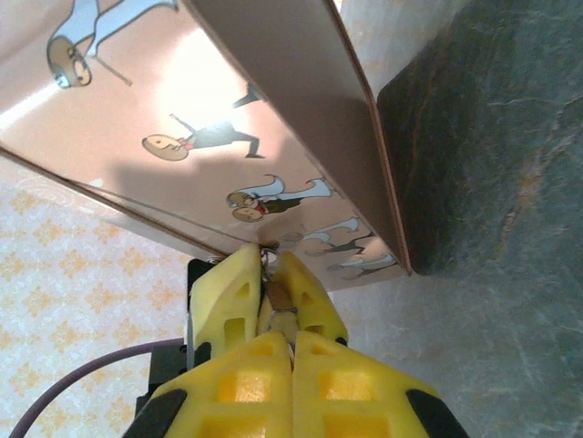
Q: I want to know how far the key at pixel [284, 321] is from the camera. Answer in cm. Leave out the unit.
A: 12.4
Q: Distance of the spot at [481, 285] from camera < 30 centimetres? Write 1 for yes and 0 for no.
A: 1
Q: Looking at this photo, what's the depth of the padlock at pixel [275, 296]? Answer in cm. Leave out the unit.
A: 12.7
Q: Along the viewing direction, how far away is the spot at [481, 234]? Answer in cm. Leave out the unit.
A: 16.6
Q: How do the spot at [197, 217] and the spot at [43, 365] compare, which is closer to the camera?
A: spot at [197, 217]
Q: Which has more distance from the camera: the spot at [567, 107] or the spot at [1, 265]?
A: spot at [1, 265]
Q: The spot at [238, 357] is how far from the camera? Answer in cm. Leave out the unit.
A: 7.6
